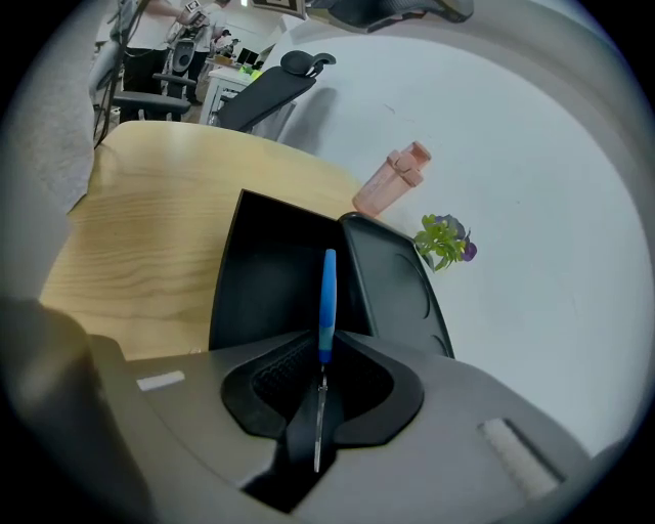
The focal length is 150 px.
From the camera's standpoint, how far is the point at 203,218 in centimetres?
13.4

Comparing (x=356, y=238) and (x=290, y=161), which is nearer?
(x=356, y=238)

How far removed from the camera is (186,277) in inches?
4.06

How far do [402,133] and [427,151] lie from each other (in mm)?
234

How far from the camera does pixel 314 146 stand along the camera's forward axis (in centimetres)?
67.0

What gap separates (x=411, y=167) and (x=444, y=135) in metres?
0.21

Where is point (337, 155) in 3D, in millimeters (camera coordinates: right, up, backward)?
(35, 420, -563)

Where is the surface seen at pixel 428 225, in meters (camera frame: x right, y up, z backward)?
(0.191, 0.062, -0.264)

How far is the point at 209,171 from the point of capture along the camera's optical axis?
162mm

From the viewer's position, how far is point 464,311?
0.936ft

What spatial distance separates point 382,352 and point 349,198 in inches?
13.46

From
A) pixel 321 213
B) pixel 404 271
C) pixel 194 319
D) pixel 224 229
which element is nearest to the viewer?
pixel 194 319

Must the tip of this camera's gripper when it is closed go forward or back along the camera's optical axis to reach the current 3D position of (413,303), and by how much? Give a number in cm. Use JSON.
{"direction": "forward", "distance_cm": 5.0}

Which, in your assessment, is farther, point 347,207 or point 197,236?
point 347,207

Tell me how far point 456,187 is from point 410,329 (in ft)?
1.17

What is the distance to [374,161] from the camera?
44.3 cm

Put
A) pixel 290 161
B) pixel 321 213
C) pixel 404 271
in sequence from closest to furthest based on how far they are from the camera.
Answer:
pixel 404 271 < pixel 321 213 < pixel 290 161

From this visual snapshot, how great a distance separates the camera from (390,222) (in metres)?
0.43

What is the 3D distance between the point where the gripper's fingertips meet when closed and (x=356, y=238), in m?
0.09

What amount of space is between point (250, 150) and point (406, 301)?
0.34 metres

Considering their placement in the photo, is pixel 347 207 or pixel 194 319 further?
pixel 347 207

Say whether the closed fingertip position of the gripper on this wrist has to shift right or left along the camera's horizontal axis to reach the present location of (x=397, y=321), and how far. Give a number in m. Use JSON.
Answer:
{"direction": "right", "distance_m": 0.069}

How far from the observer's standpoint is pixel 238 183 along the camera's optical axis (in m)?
0.18

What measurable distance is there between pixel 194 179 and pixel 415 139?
0.51 metres

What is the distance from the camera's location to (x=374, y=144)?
43.5 centimetres

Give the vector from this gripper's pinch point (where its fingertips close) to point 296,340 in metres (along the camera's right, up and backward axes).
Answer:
(-0.013, 0.002, 0.018)

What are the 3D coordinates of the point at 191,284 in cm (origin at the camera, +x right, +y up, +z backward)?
(-11.4, -2.2, -10.4)
